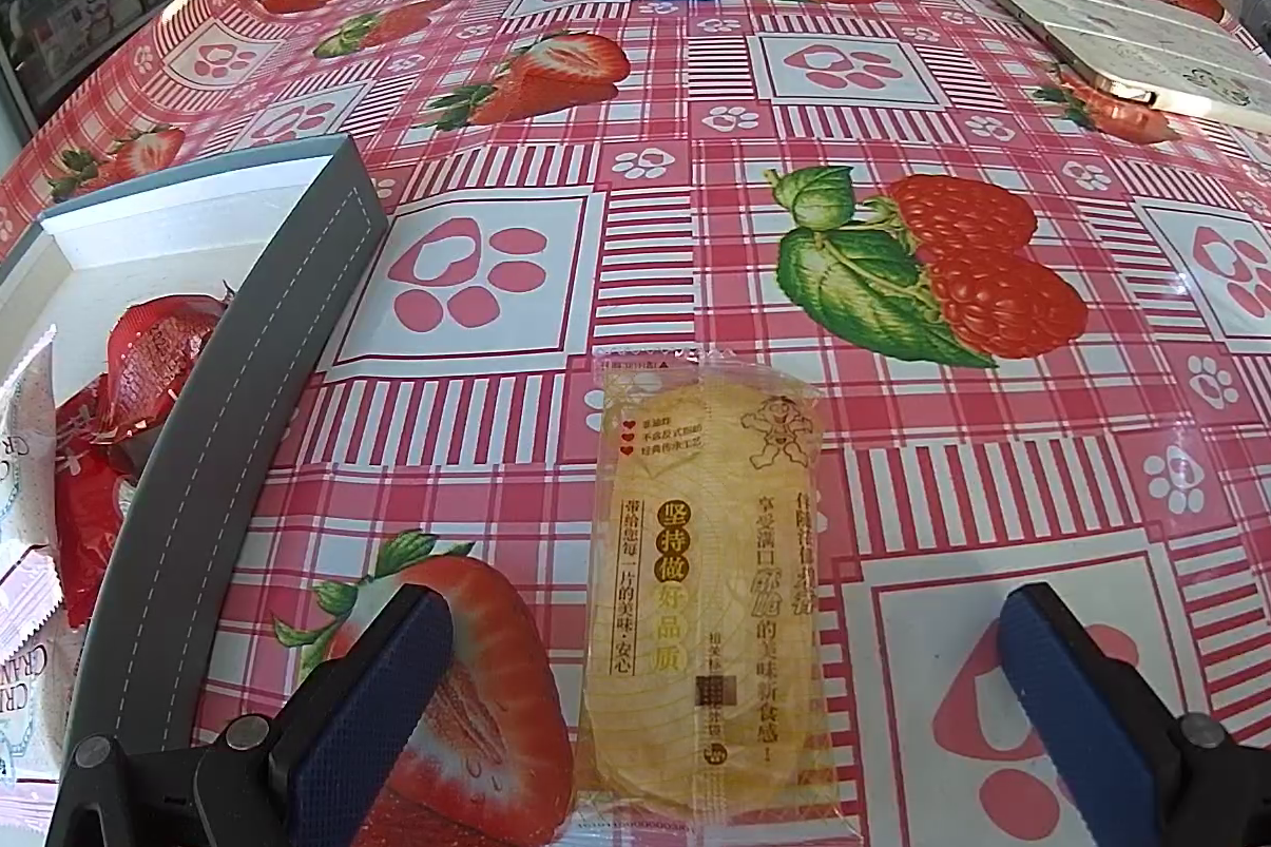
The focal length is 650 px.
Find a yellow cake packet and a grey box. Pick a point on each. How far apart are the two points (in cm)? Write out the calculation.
Yellow cake packet: at (703, 608), depth ≈ 11.1 cm
Grey box: at (244, 428), depth ≈ 11.5 cm
Difference in the image plane ≈ 10.7 cm
Depth difference = 11.5 − 11.1 = 0.4 cm
Distance = √(difference in the image plane² + depth difference²) = √(10.7² + 0.4²) = 10.7 cm
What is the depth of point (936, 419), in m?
0.135
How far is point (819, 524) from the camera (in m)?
0.121
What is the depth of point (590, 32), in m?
0.254
